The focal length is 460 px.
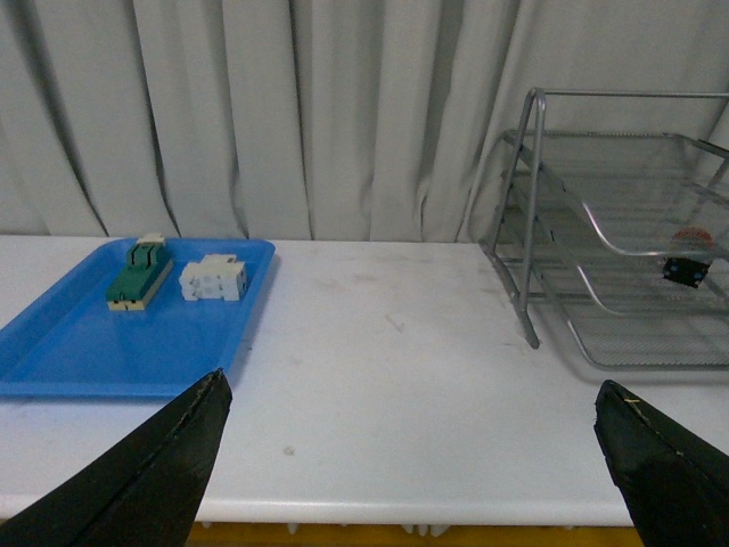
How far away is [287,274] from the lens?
659 millimetres

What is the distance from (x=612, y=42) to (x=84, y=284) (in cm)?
75.9

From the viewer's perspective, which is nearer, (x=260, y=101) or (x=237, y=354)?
(x=237, y=354)

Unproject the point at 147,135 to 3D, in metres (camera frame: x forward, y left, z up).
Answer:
(0.647, 0.311, 0.209)

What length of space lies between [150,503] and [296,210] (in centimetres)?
66.2

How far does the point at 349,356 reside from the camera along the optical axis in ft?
1.672

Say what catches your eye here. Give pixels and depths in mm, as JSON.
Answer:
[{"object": "green-and-cream switch", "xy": [140, 274], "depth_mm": 600}, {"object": "white block", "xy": [214, 278], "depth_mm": 579}]

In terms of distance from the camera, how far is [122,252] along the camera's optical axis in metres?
0.682

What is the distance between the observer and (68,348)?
511mm

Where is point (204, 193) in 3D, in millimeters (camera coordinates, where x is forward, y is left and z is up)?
(692, 244, 133)

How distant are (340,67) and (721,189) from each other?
533 millimetres

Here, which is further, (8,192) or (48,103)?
(8,192)

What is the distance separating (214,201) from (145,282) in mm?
177

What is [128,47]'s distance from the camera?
58.3cm

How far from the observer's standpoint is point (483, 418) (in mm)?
434

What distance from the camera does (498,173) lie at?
0.676 meters

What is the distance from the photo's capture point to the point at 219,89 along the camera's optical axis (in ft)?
1.993

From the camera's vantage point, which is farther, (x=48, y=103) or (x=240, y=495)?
(x=48, y=103)
